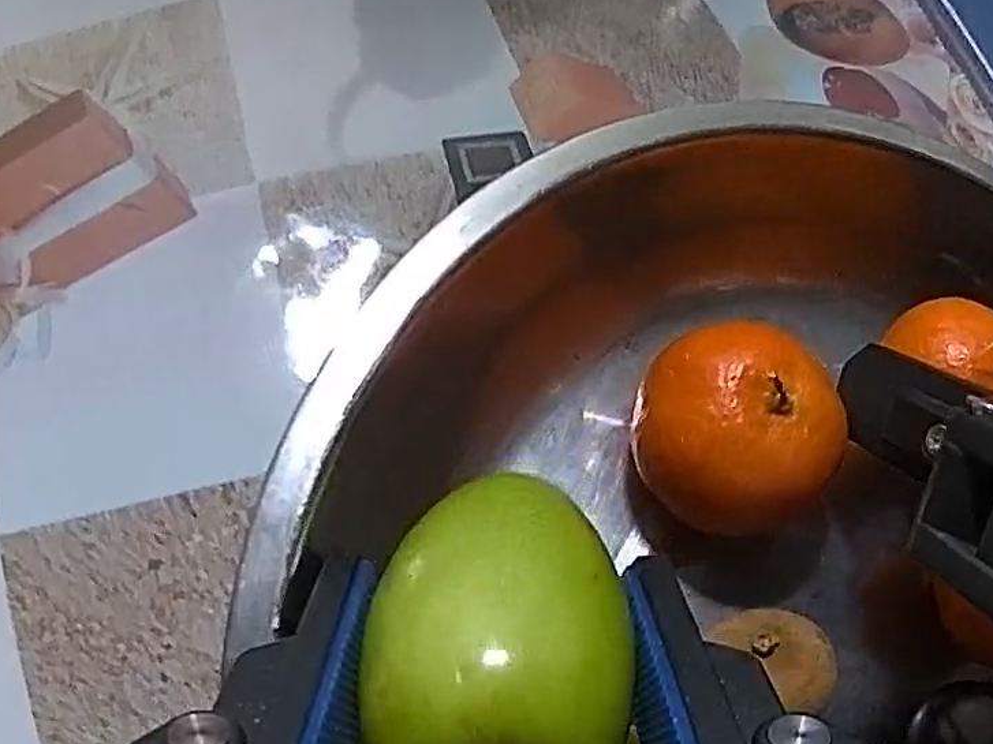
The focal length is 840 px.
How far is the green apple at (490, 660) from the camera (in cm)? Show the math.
Real size ≈ 3.2 cm
Endpoints: (361, 660), (633, 660)
Size in pixels = 633 − 361 = 272 px
Depth = focal length × real size ÷ size in pixels = 840 × 3.2 ÷ 272 = 9.9 cm
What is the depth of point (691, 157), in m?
0.161
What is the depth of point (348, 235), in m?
0.173
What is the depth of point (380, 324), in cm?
13.3
